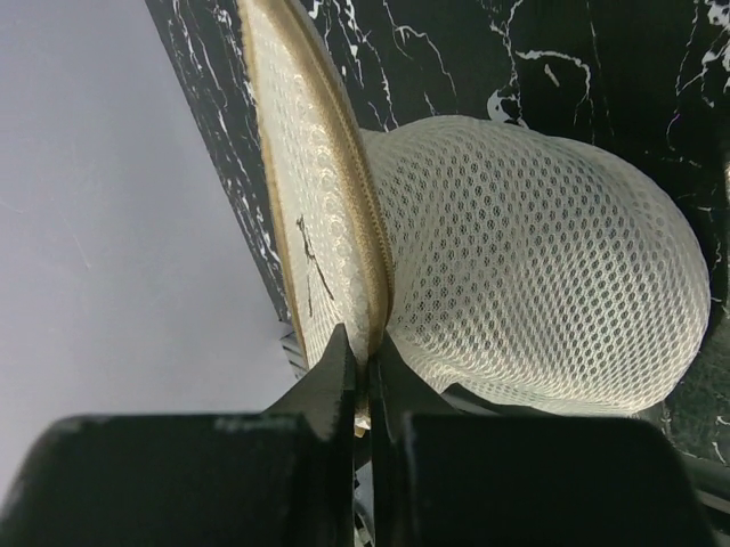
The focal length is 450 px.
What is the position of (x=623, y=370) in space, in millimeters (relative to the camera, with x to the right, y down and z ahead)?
(107, 39, 187)

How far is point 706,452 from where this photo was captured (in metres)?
0.22

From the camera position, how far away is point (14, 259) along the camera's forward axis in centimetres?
57.3

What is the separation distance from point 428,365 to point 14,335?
2.092 ft

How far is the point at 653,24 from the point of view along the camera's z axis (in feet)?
0.54

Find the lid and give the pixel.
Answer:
(302,204)

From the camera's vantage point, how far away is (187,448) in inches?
1.28

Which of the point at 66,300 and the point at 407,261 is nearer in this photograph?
the point at 407,261

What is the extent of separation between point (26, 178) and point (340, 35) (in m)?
0.51

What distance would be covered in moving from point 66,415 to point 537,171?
27.37 inches

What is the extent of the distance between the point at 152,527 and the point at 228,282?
713 mm

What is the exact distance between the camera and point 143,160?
640mm

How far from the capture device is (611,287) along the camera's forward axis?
17.3 cm

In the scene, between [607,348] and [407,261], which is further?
[607,348]

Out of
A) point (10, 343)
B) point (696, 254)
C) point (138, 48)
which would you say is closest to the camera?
point (696, 254)

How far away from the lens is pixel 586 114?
0.20 meters

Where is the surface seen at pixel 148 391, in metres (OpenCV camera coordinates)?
(-0.330, 0.169, 0.662)

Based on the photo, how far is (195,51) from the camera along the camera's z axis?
538 mm
